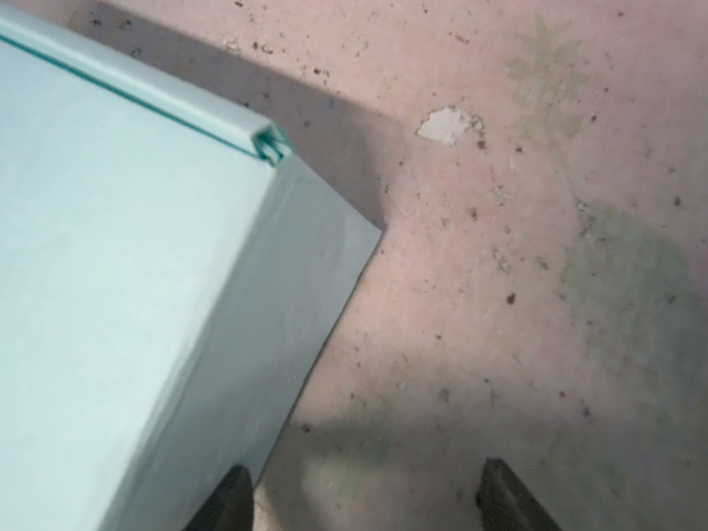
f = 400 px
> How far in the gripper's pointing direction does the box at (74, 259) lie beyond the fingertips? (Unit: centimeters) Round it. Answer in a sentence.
The fingertips would draw even with the box at (74, 259) after a forward move of 1 centimeter.
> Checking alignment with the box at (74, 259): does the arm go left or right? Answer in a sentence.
To bring the tool in line with the box at (74, 259), nudge it left.
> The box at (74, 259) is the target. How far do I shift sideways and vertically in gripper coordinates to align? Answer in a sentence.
The sideways and vertical offset from the gripper's axis to the box at (74, 259) is 5.5 cm to the left and 5.1 cm up.
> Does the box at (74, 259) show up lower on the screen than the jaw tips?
No.
